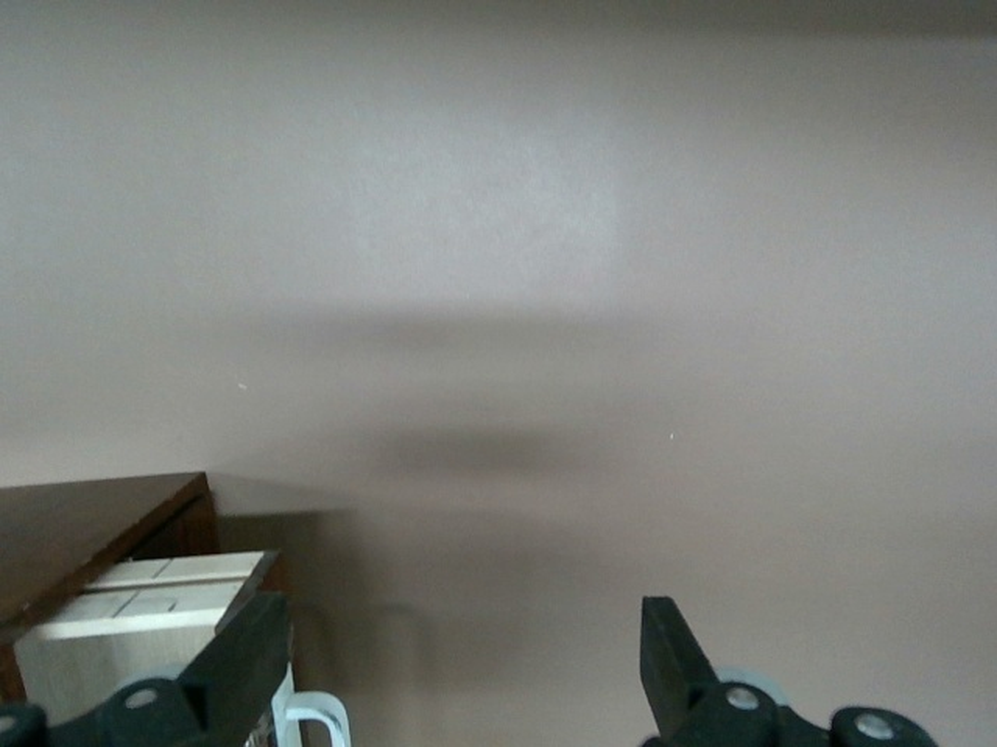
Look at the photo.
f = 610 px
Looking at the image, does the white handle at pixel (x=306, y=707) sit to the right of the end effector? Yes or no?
No.
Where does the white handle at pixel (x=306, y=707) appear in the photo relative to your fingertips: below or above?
Below.
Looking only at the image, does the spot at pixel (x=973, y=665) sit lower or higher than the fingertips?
Lower.
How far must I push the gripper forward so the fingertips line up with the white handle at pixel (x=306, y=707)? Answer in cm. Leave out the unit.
15
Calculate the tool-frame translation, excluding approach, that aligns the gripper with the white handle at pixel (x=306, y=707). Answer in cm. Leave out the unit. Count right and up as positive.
[-10, -16]
